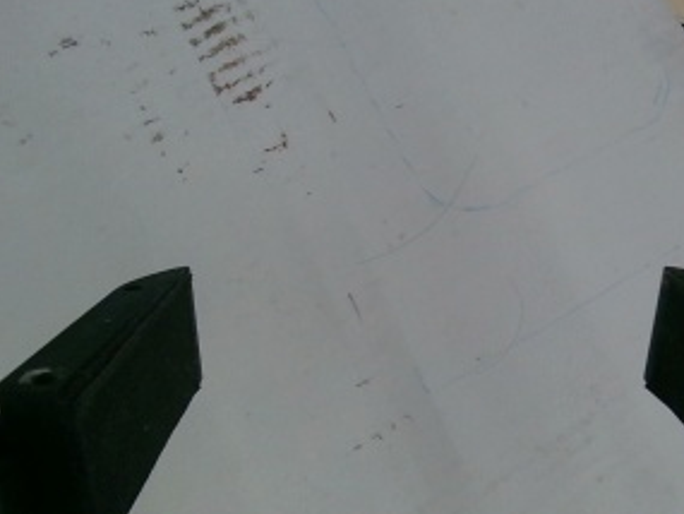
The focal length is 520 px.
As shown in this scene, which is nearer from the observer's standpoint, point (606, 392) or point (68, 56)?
point (606, 392)

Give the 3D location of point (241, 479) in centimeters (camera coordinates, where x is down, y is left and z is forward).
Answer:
(11.0, 4.9, 26.0)

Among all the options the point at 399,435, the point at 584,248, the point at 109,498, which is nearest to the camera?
the point at 109,498

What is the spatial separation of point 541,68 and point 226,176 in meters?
0.196

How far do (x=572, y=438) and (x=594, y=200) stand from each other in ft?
0.437

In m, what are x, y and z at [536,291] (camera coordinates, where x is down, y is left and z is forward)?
(0.019, -0.107, 0.282)

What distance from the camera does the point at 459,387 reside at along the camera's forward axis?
27.1cm

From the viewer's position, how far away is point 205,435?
263 millimetres

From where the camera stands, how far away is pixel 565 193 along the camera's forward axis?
0.962 feet

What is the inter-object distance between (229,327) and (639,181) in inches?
9.75

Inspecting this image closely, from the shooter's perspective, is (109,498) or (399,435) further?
(399,435)

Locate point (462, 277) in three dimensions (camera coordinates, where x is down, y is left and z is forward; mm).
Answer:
(11, -66, 282)

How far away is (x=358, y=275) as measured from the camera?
280mm

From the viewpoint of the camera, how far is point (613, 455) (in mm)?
267

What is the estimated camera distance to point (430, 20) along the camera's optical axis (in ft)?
1.020

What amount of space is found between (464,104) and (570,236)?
9.7 centimetres

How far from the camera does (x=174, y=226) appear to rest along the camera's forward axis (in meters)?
0.282

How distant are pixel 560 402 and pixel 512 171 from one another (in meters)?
0.130

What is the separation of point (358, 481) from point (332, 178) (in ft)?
0.522

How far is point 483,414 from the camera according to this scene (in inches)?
10.58

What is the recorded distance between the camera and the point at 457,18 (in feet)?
1.023

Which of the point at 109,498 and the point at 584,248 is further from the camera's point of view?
the point at 584,248

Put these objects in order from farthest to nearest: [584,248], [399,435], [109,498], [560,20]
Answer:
[560,20], [584,248], [399,435], [109,498]
